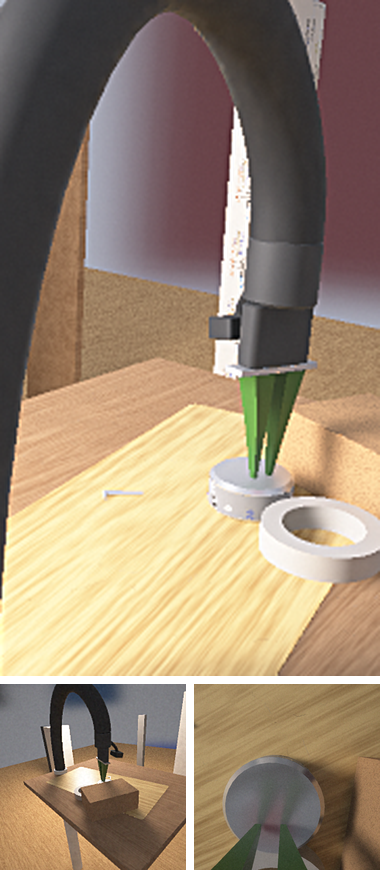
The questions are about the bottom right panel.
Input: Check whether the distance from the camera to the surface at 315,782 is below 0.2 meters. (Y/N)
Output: Y
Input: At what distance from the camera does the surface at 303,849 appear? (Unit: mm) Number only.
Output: 162
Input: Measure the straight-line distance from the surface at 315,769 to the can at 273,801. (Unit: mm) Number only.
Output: 55
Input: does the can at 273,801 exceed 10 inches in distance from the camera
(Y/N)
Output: N
